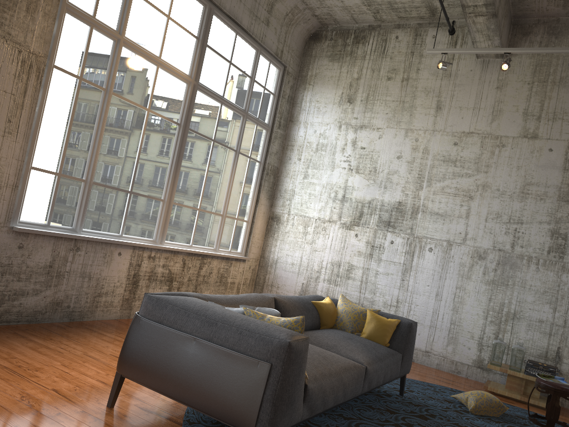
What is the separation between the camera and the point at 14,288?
191 inches

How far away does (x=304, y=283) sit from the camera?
328 inches

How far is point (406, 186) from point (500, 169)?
4.50 feet

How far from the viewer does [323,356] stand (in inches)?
149

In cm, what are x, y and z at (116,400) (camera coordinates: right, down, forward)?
(-121, 123, 355)

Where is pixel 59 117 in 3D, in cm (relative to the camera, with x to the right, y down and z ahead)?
(-231, -115, 506)

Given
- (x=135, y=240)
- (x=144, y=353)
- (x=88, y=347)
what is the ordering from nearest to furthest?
1. (x=144, y=353)
2. (x=88, y=347)
3. (x=135, y=240)

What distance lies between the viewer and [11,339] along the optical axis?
4.44 metres

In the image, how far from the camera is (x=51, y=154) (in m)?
5.04

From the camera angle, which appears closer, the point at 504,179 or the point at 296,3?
the point at 504,179

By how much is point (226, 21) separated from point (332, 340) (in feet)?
16.1

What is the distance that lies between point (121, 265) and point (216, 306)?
3.12 meters

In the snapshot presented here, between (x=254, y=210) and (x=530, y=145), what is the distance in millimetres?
4372

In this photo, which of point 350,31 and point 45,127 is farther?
point 350,31

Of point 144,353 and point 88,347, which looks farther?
point 88,347

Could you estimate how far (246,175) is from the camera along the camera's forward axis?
813cm

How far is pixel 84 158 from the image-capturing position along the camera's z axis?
5.40m

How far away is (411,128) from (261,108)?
2456 millimetres

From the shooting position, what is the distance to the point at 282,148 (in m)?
8.86

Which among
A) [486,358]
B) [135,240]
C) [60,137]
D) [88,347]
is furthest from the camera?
[486,358]

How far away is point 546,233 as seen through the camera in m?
6.73

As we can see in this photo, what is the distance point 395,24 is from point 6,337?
7163 mm

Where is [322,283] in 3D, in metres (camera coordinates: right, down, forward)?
(0.62, 0.90, 8.18)
